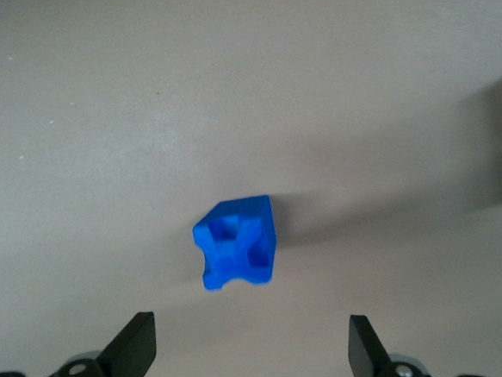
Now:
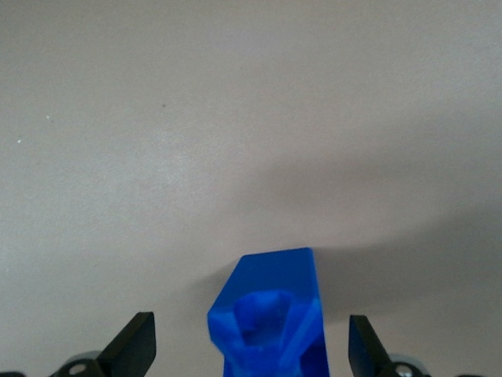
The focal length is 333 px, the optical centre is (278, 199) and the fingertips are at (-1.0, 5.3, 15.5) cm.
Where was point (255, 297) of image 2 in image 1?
[223, 220]
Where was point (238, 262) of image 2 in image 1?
[215, 206]
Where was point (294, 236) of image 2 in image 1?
[257, 187]
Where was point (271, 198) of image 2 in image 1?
[239, 160]
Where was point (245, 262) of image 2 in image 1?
[220, 205]
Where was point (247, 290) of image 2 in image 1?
[217, 215]
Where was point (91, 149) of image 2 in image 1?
[105, 127]
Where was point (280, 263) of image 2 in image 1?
[243, 203]
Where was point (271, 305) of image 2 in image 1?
[233, 224]
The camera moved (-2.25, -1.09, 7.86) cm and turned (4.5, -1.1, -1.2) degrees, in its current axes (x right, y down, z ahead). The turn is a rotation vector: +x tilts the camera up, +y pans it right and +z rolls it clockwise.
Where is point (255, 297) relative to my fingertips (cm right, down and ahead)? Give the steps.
In image 1: (223, 220)
Lens distortion: small
Without the rotation = (223, 220) rotated by (-4.5, 1.1, 1.2) degrees = (228, 245)
Parallax in y = 245 - 297 = -52 px
Pixels from centre = 245 - 199 = 46 px
Depth = (focal length * move down - pixels from centre * move ahead) / parallax = (333 * (-1.09) - 46 * 7.86) / (-52) = (-362.97 - 361.56) / (-52) = -724.53 / (-52) = 13.9 cm
Right of the camera = (x - centre x) * depth / focal length = (255 - 278) * 13.9 / 333 = -1.0 cm
Down from the camera = (y - centre y) * depth / focal length = (297 - 199) * 13.9 / 333 = 4.1 cm
From the fingertips = (right, down, depth) - fingertips = (-1.0, 4.1, 13.9) - (-1.0, 5.3, 15.5) = (0.0, -1.2, -1.6) cm
Between the fingers? maybe
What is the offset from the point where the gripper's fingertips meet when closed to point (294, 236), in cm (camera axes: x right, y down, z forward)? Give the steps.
In image 1: (257, 187)
Lens distortion: small
Without the rotation = (257, 187) rotated by (-4.5, 1.1, 1.2) degrees = (263, 213)
Parallax in x = 263 - 294 = -31 px
Pixels from centre = 263 - 278 = -15 px
Depth = (focal length * move right - pixels from centre * move ahead) / parallax = (333 * (-2.25) - (-15) * 7.86) / (-31) = (-749.25 - (-117.9)) / (-31) = -631.35 / (-31) = 20.4 cm
Right of the camera = (x - centre x) * depth / focal length = (294 - 278) * 20.4 / 333 = 1.0 cm
Down from the camera = (y - centre y) * depth / focal length = (236 - 199) * 20.4 / 333 = 2.3 cm
From the fingertips = (right, down, depth) - fingertips = (1.0, 2.3, 20.4) - (-1.0, 5.3, 15.5) = (2.0, -3.0, 4.9) cm
Between the fingers? no
